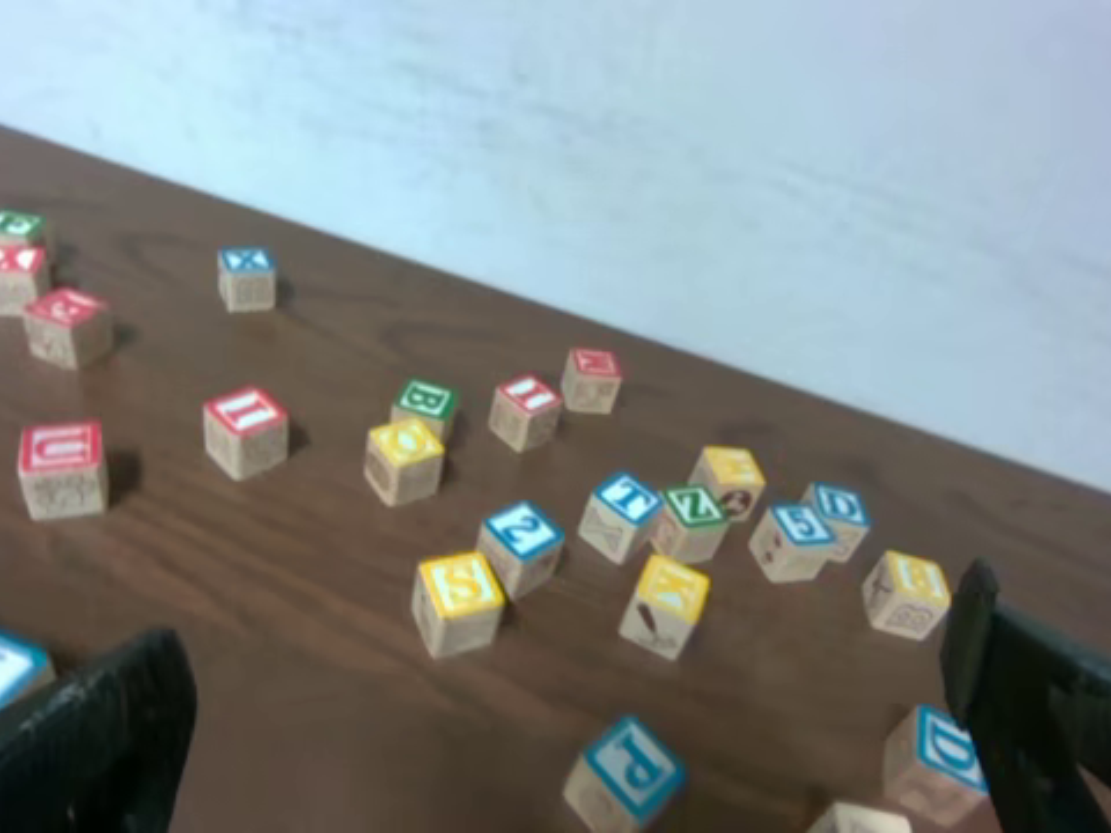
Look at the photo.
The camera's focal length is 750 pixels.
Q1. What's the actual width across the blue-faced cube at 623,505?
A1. Around 3.5 centimeters, I'd say.

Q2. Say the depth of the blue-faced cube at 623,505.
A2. Roughly 38.9 centimeters.

